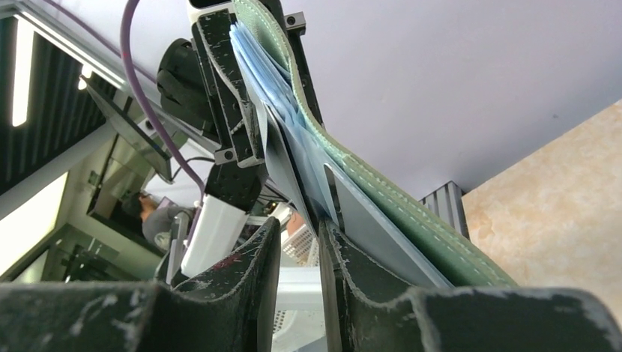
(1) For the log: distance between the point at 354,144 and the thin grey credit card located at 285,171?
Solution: About 58 cm.
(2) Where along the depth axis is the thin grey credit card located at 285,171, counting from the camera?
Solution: About 13 cm.
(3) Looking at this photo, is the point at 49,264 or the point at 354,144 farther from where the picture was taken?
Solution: The point at 49,264.
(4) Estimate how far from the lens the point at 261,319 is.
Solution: About 9 cm.
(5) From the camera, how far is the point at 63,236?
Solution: About 460 cm.
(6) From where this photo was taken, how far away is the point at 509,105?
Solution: About 57 cm.
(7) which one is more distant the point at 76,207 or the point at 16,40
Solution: The point at 76,207.
